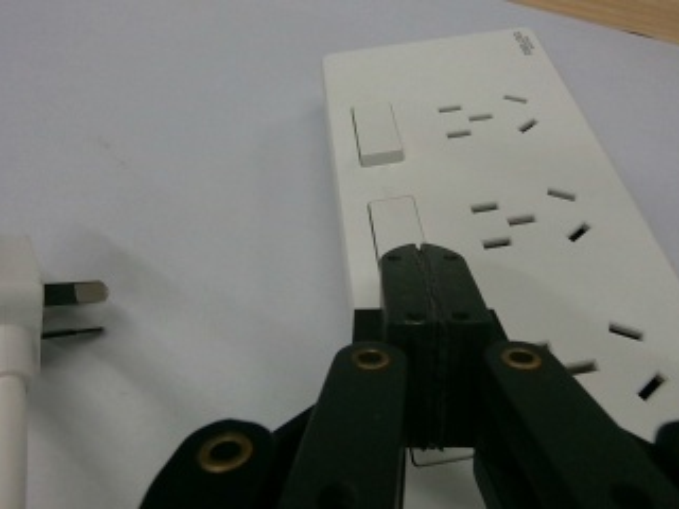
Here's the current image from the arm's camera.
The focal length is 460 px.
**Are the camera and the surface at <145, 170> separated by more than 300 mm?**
no

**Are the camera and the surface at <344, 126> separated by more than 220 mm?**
no

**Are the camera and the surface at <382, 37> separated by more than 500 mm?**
no

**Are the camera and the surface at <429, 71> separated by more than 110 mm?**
yes

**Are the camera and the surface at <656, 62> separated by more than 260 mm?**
no

